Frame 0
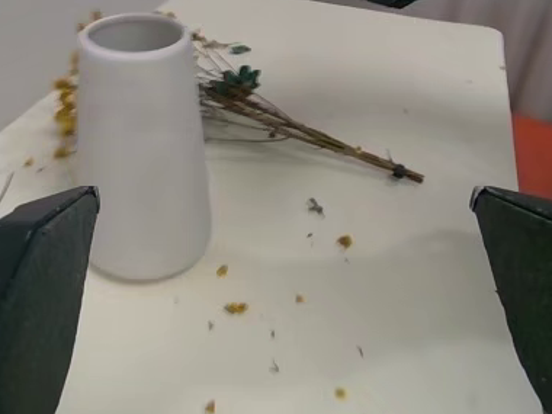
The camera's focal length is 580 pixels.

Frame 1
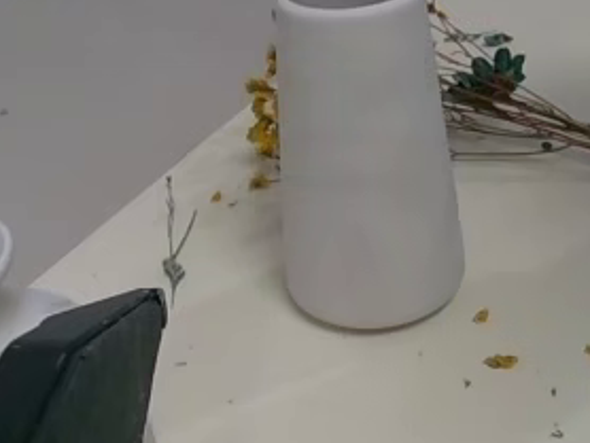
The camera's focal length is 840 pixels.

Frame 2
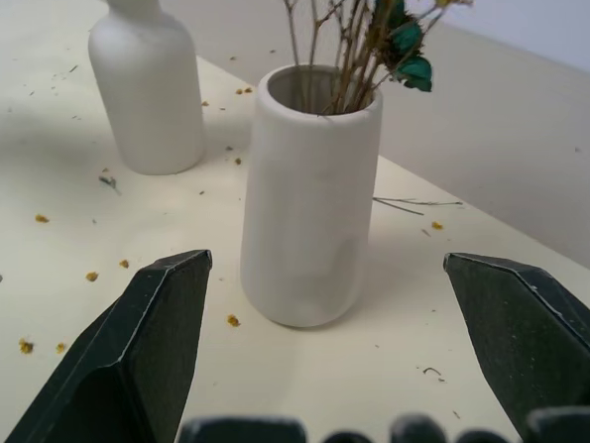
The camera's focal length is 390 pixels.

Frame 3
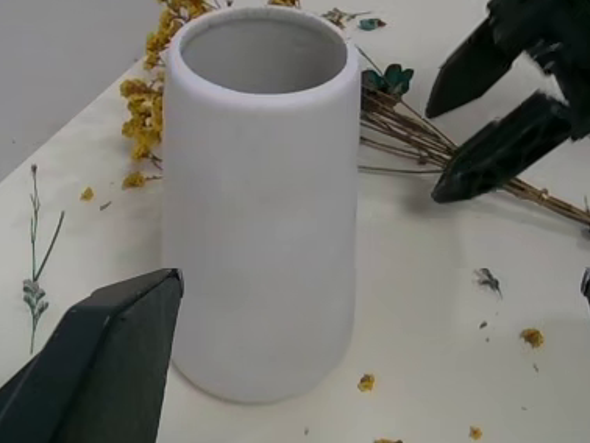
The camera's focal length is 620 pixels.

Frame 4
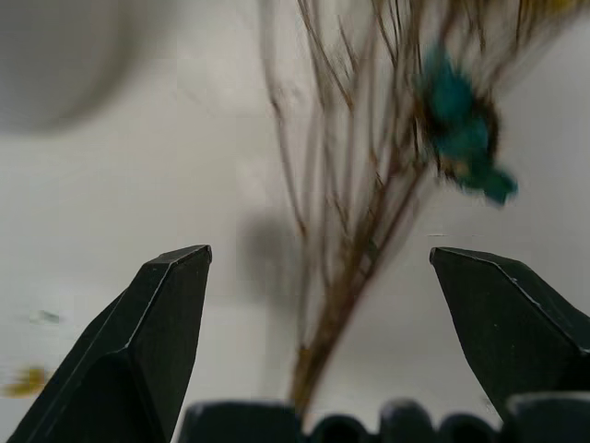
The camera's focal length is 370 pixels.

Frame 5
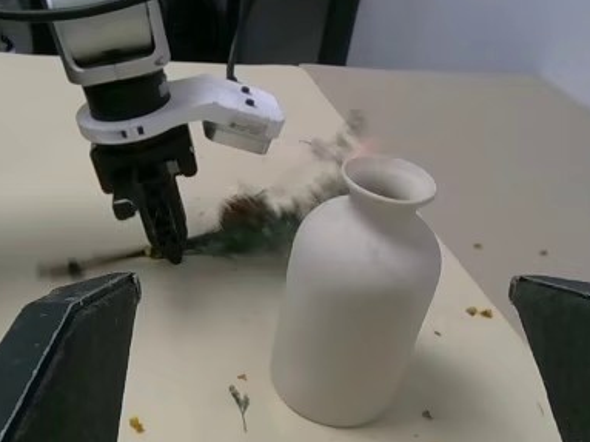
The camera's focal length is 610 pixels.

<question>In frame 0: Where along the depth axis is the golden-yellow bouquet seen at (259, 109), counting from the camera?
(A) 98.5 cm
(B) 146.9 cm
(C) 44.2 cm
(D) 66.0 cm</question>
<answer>C</answer>
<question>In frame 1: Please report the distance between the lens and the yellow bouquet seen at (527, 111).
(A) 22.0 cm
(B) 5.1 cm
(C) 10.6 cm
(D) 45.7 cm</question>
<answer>D</answer>
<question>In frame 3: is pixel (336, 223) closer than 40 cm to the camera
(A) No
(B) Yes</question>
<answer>B</answer>
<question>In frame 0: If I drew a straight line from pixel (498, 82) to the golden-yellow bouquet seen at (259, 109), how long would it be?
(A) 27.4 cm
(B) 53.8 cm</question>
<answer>A</answer>
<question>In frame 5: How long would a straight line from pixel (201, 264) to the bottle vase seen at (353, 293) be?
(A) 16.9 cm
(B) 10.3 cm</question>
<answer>A</answer>
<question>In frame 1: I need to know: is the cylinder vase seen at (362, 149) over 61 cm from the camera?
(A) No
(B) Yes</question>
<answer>A</answer>
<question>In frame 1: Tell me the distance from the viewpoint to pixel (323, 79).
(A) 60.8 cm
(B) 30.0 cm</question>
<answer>B</answer>
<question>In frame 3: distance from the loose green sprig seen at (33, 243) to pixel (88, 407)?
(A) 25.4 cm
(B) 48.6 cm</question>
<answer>A</answer>
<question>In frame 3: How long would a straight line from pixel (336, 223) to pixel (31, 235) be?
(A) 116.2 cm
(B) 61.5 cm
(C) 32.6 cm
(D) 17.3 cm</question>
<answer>D</answer>
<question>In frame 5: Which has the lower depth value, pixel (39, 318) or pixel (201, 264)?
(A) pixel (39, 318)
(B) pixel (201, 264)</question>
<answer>A</answer>
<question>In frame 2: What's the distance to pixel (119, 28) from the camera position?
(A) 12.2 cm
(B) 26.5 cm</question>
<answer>B</answer>
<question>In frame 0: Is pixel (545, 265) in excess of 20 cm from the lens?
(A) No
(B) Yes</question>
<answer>A</answer>
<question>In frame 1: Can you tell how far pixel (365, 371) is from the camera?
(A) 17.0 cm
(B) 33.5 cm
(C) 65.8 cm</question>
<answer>B</answer>
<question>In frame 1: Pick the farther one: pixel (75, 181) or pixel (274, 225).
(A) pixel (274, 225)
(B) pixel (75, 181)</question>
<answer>B</answer>
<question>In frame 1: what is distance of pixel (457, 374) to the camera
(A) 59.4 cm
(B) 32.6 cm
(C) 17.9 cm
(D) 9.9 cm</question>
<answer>B</answer>
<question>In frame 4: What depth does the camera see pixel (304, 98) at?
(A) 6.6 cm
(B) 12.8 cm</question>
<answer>B</answer>
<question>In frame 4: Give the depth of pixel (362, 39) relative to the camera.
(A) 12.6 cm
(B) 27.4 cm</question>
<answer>A</answer>
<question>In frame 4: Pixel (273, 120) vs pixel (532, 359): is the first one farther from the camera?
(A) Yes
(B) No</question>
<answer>A</answer>
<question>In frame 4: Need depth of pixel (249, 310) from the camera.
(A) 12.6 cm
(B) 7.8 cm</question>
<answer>A</answer>
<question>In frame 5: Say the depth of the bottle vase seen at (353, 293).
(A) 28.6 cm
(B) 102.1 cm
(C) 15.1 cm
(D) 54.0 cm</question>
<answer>A</answer>
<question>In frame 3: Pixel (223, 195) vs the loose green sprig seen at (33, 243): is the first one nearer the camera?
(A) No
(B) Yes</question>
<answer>B</answer>
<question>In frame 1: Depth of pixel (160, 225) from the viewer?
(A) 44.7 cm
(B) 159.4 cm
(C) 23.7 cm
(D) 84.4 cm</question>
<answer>A</answer>
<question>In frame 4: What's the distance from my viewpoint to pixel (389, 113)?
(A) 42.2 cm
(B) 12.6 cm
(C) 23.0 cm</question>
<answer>B</answer>
